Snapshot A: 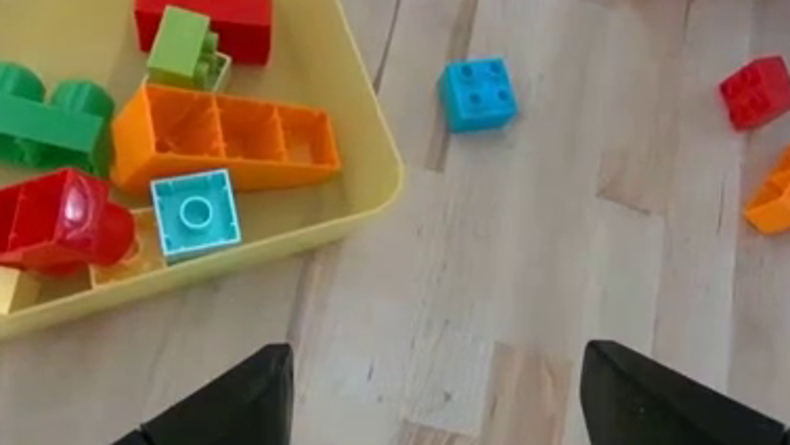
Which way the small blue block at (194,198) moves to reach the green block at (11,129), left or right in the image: left.
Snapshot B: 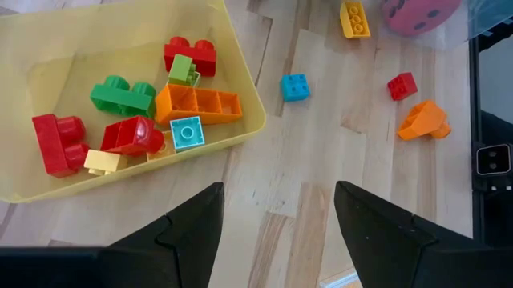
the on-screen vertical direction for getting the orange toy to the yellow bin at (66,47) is up
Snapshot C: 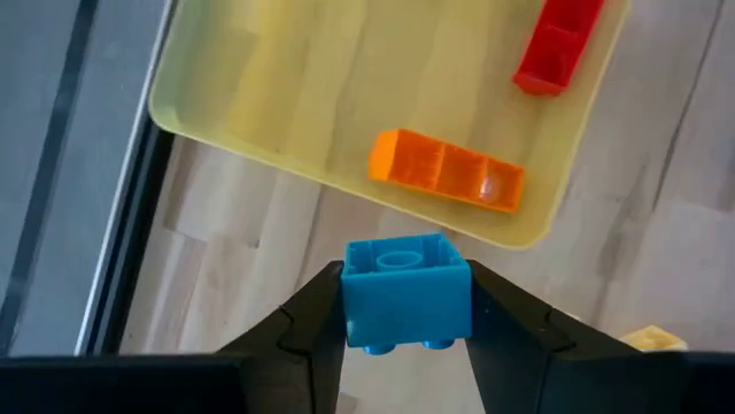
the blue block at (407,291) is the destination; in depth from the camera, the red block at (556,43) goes closer
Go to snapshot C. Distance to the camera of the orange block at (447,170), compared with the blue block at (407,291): farther.
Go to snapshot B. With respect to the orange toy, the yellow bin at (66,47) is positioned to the left in the frame.
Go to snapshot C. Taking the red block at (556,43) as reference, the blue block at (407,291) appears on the left side in the photo.
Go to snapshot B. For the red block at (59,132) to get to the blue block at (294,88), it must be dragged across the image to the right.
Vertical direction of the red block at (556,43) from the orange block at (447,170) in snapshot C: up
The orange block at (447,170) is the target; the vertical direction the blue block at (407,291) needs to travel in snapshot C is up.
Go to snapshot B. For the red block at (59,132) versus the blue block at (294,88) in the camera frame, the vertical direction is down.
